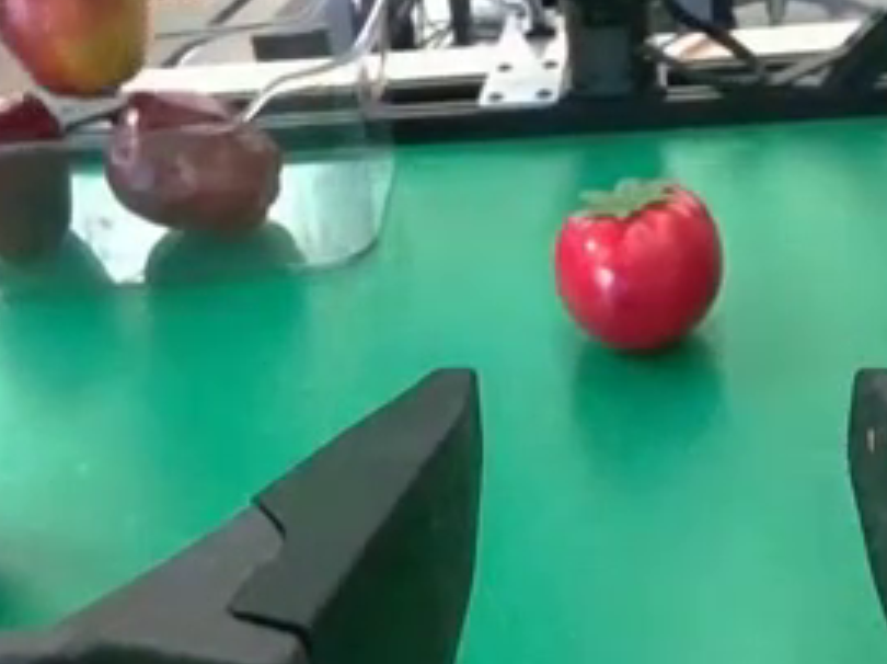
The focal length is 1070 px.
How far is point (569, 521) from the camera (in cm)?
36.2
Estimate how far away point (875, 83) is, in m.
0.634
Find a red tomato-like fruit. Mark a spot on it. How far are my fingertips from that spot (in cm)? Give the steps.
Where the fingertips would meet: at (680, 426), depth ≈ 11.0 cm
Red tomato-like fruit: at (635, 248), depth ≈ 41.5 cm
Forward = object depth - fingertip depth = 41.5 - 11.0 = 30.5 cm
Right of the fingertips ≈ 1.1 cm
Down from the fingertips ≈ -1.6 cm
Total distance = √(forward² + right² + down²) = √(30.5² + 1.1² + (-1.6)²) = 30.6 cm
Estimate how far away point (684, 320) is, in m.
0.424
